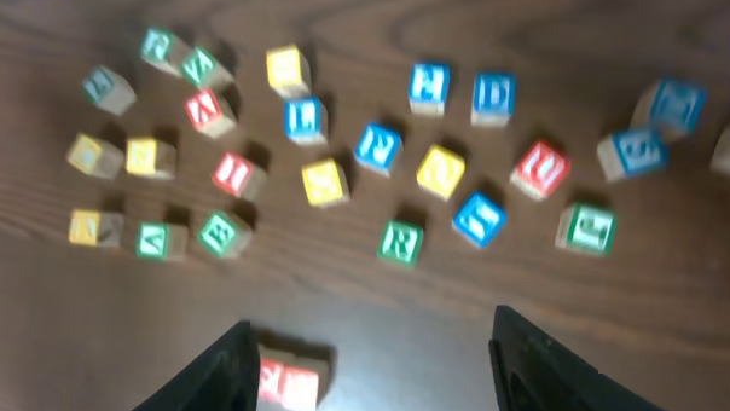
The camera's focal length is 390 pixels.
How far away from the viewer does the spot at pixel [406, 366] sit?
33.0 cm
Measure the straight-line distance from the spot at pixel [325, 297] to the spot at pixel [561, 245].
20.2 cm
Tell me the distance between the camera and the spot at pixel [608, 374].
30.1 cm
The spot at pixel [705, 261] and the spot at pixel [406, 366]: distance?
24.4 cm
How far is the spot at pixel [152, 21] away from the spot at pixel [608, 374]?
53.8 cm
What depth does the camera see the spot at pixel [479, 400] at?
31.7 cm
